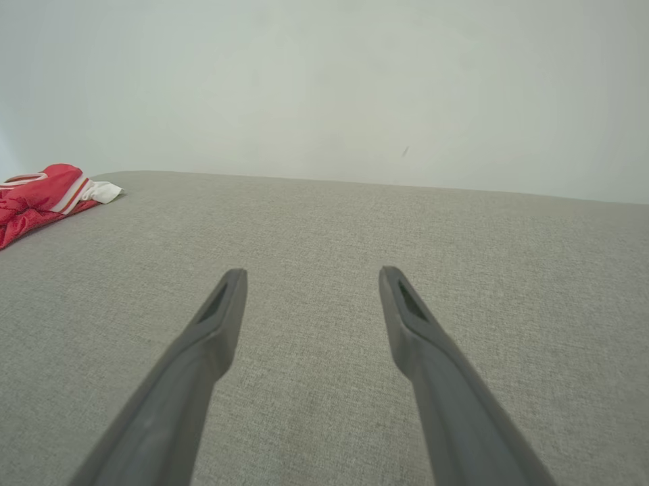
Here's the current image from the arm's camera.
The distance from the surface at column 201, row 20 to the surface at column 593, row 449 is 29.2 inches.
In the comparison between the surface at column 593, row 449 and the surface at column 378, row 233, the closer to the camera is the surface at column 593, row 449.
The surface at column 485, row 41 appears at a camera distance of 18.5 inches.
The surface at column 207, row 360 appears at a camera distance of 3.1 inches.
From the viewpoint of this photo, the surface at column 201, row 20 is 23.3 inches away.
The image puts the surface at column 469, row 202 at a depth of 14.5 inches.
